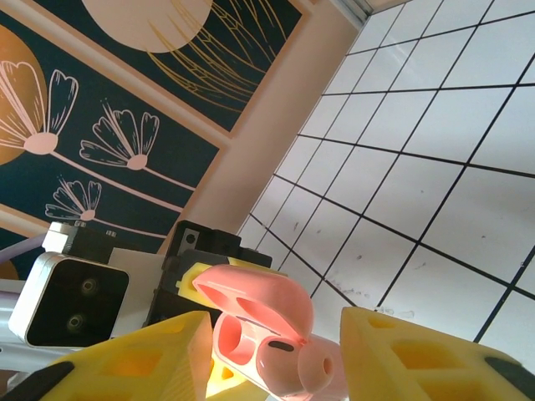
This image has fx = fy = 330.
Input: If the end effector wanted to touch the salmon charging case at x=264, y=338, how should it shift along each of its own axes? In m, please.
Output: Left: 0.003 m, down: 0.025 m and forward: 0.017 m.
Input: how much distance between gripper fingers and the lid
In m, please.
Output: About 0.017 m.
